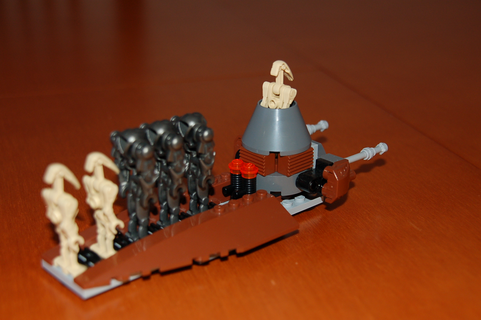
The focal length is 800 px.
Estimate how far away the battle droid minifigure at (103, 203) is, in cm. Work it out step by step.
Opposite edges: (97, 152), (108, 257)
True size ≈ 4.1 cm
Size in the image = sqrt((108 - 97)^2 + (257 - 152)^2) = 106 px
Distance = focal length * true size / size in the image = 800 * 4.1 / 106 = 30.9 cm
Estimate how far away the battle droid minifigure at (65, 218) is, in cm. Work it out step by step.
Opposite edges: (59, 162), (67, 273)
True size ≈ 4.1 cm
Size in the image = sqrt((67 - 59)^2 + (273 - 162)^2) = 111 px
Distance = focal length * true size / size in the image = 800 * 4.1 / 111 = 29.5 cm
